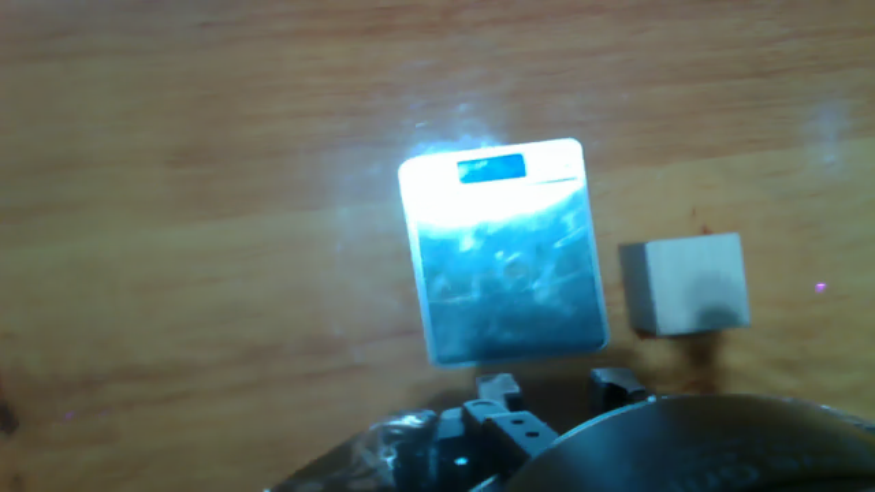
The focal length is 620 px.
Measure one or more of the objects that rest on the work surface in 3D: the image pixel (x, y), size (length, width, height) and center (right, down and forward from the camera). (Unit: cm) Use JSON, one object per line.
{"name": "white cube", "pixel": [681, 286], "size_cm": [5.3, 4.9, 5.0], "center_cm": [13.4, 2.0, 34.5]}

